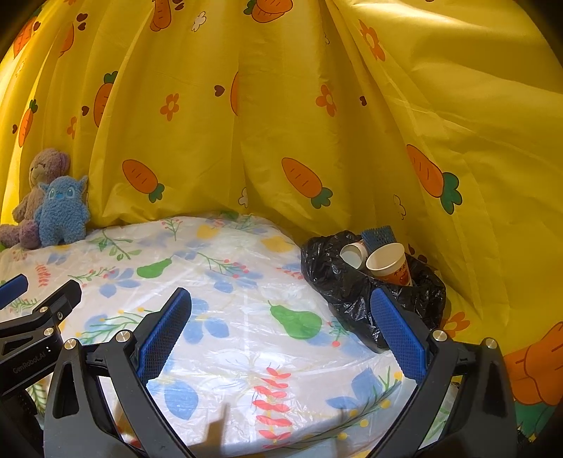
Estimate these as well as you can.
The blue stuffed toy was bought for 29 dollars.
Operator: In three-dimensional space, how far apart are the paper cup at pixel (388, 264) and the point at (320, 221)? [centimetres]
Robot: 29.9 cm
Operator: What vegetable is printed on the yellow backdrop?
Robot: Carrots
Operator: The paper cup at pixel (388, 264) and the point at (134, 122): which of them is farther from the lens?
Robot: the point at (134, 122)
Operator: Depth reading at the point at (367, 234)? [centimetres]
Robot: 41.8 cm
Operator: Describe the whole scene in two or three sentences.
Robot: A table covered with a printed plastic sheet stands in front of a bright yellow backdrop decorated with carrots. Two fuzzy stuffed toys sit at the left, and a black plastic bag holding used cups rests at the right. Black gripper fingers with blue pads reach in from the bottom of the view.
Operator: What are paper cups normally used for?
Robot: They are normally used for holding drinks.
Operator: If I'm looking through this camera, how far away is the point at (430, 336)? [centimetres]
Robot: 5.9 cm
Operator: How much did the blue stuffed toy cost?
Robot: The blue stuffed toy cost 29 dollars.
